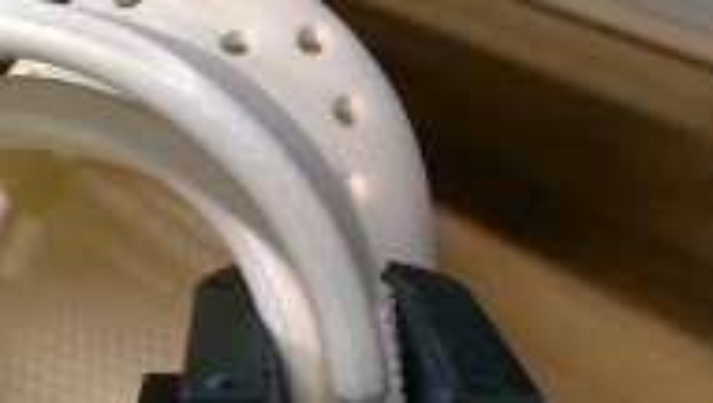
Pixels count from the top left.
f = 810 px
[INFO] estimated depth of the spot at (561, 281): 251 millimetres
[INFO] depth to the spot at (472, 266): 253 millimetres
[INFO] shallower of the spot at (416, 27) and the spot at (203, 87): the spot at (203, 87)
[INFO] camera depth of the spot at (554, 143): 298 millimetres
